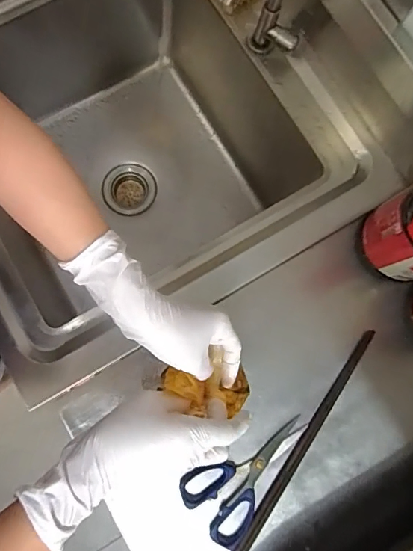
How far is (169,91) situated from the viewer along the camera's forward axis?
3.000 ft

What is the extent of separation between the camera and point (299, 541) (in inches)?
22.09

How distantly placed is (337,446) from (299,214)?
0.314 meters

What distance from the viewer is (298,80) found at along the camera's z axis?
2.160 ft

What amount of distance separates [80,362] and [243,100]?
0.545 meters

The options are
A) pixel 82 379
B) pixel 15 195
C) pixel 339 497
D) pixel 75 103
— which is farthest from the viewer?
pixel 75 103

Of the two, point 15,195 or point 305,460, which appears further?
point 305,460

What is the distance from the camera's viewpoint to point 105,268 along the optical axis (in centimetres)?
34.5

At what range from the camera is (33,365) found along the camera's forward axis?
530 mm

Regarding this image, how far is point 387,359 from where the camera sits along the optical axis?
70.3cm

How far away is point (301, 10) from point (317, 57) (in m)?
0.068

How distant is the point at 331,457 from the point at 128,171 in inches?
25.80

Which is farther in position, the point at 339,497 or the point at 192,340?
the point at 339,497

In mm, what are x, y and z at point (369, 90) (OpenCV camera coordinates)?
(223, -258, 602)

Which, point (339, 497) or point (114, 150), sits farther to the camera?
point (114, 150)

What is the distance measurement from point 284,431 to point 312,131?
1.399ft

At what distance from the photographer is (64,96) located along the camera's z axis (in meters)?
0.839

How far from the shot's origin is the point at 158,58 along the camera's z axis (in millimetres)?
904

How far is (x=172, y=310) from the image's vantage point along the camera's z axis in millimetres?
360

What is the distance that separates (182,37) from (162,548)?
87.6 centimetres

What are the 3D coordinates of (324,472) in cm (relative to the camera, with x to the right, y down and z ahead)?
(15.2, 25.8, 57.6)

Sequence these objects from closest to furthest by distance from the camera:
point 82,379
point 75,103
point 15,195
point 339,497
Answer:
point 15,195 < point 82,379 < point 339,497 < point 75,103

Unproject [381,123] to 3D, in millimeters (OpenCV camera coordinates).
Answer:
(243, -214, 613)
